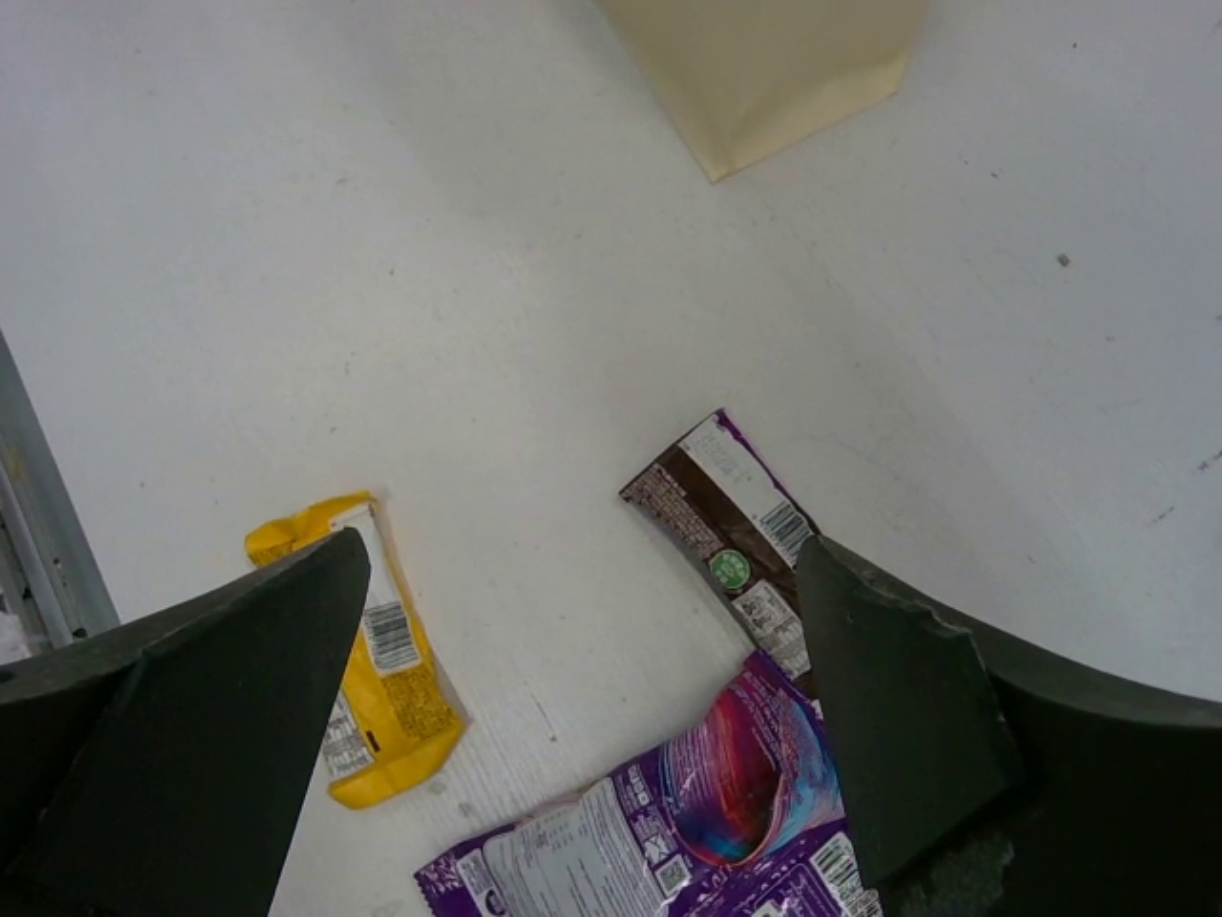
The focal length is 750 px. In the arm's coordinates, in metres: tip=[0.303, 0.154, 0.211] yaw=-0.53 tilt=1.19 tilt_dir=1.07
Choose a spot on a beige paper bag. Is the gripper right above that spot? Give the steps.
Beige paper bag: pixel (749, 75)
Spot straight below the gripper: (630, 635)
Offset right in the picture ≈ 0.058 m
Offset up in the picture ≈ 0.244 m
Picture right, in the arm's axes = (cos(yaw), sin(yaw)) = (cos(-0.53), sin(-0.53)) = (0.863, -0.506)
Picture up, in the arm's axes = (-sin(yaw), cos(yaw)) = (0.506, 0.863)
Move = offset right × picture right + offset up × picture up = 0.058 × (0.863, -0.506) + 0.244 × (0.506, 0.863) = (0.174, 0.181) m
New position = tip + move = (0.303, 0.154) + (0.174, 0.181) = (0.477, 0.335) m
Distance to move = √(0.174² + 0.181²) = 0.251 m
Lined up (within 0.02 m)? 0.251 ≥ 0.02, so no
